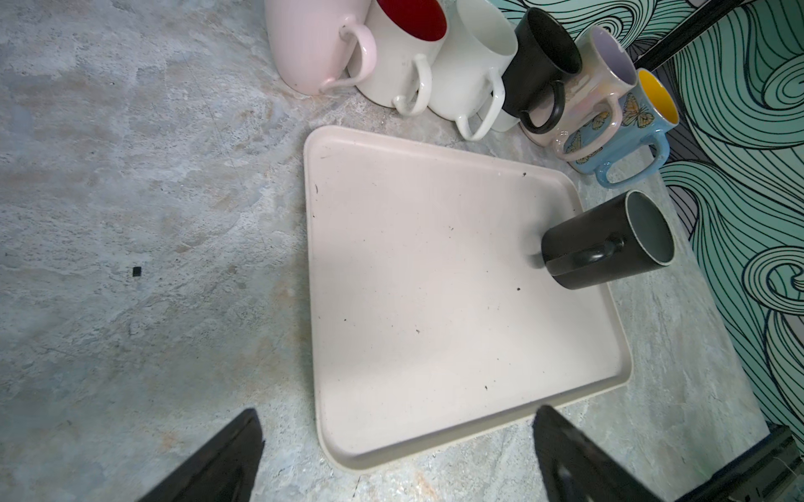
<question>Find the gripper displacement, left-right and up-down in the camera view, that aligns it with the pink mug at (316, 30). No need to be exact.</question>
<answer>6 centimeters left, 14 centimeters up</answer>
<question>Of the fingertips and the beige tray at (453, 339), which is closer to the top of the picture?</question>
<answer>The beige tray at (453, 339)</answer>
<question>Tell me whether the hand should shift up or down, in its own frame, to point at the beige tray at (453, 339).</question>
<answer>Down</answer>
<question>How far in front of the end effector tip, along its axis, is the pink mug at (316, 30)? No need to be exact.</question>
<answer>20 centimeters</answer>
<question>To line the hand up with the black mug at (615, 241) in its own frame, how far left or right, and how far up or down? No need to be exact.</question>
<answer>22 centimeters right, 2 centimeters down</answer>
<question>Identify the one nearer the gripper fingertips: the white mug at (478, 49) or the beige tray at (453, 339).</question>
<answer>The beige tray</answer>
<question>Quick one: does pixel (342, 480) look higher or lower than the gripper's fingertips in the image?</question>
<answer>Lower</answer>
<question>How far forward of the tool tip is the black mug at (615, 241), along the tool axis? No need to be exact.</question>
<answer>19 centimeters</answer>
